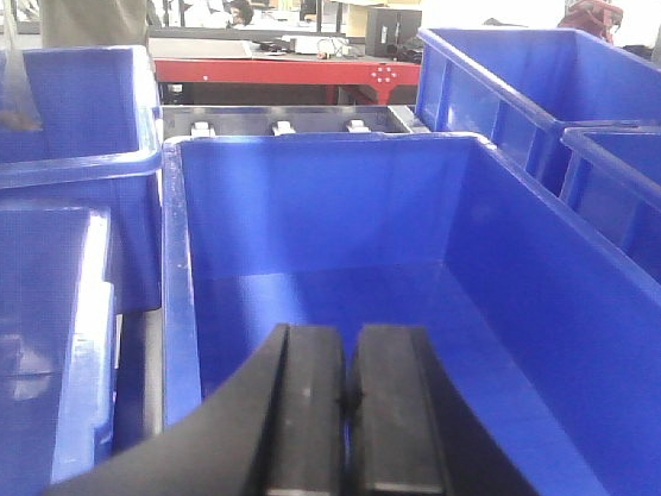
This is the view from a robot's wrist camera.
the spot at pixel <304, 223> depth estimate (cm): 65.1
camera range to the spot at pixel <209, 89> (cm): 165.0
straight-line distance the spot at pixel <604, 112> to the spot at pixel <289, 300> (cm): 76.2
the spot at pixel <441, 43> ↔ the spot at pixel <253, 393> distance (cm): 97.5
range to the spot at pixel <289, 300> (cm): 64.2
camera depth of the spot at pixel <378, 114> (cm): 112.3
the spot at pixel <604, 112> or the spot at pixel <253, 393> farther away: spot at pixel <604, 112>
